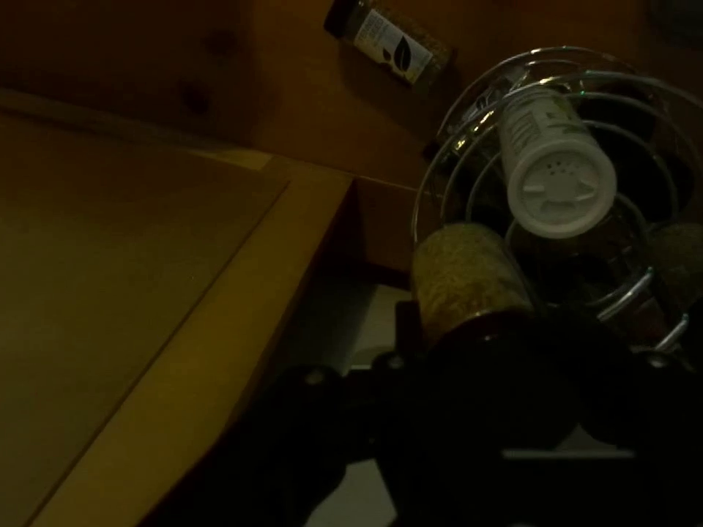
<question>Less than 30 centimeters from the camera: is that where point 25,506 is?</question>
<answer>Yes.</answer>
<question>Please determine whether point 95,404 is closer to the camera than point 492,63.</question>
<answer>Yes.</answer>
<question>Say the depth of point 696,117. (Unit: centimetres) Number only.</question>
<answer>39.5</answer>
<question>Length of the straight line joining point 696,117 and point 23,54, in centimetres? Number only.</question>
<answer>55.9</answer>
